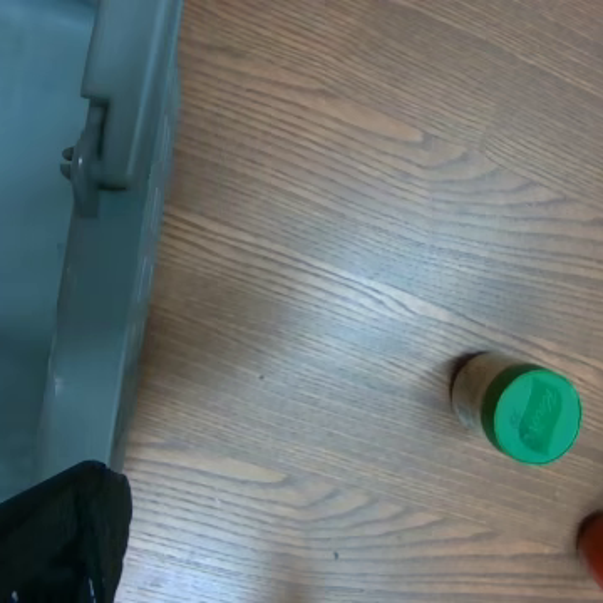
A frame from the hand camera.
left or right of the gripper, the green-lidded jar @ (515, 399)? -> right
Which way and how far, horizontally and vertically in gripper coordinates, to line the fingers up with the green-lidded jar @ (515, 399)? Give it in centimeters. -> right 8.9 centimeters, down 14.4 centimeters
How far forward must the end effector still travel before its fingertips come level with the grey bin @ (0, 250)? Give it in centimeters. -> 26.7 centimeters
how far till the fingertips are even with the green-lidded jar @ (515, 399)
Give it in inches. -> 8.8 inches
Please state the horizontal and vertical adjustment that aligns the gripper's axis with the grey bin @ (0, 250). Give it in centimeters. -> left 25.4 centimeters, down 5.4 centimeters
